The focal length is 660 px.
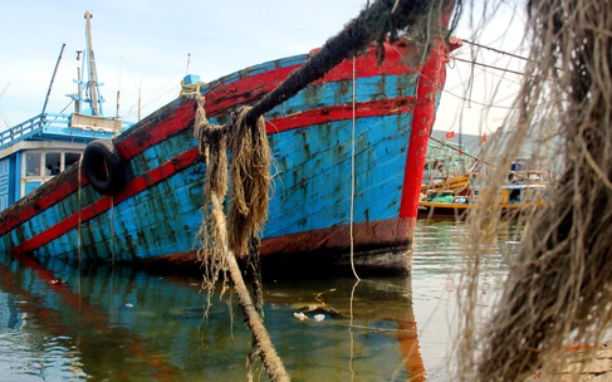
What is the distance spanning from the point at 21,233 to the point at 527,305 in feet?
54.4

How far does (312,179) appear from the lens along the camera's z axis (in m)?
11.0

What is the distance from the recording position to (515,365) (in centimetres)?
187

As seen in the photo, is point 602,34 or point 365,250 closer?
point 602,34

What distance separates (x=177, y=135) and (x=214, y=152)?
614 cm

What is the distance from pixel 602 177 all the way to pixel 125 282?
37.5 feet

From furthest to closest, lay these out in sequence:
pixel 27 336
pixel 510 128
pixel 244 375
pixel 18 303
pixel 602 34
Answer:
pixel 18 303
pixel 27 336
pixel 244 375
pixel 510 128
pixel 602 34

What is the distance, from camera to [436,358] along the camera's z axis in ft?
21.5

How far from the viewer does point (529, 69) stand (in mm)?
1782

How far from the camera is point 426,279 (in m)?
12.1

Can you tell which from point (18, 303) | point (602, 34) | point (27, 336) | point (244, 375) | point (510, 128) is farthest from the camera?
point (18, 303)

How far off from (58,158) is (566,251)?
1869 centimetres

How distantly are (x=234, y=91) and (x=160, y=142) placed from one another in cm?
182

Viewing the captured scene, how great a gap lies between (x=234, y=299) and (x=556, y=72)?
8.61m

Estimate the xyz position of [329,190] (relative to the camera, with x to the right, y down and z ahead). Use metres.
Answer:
(0.41, -0.01, 11.12)

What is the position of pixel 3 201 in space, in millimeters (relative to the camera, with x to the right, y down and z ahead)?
(-8473, 288, 18856)

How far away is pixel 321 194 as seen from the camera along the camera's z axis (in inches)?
438

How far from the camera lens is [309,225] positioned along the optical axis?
1131 centimetres

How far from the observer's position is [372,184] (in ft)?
36.8

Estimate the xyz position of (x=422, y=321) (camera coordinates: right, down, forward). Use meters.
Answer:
(1.47, 1.63, 8.20)

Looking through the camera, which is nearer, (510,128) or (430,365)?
(510,128)

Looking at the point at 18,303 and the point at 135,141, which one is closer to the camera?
the point at 18,303

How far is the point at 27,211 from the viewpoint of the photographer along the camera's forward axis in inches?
632
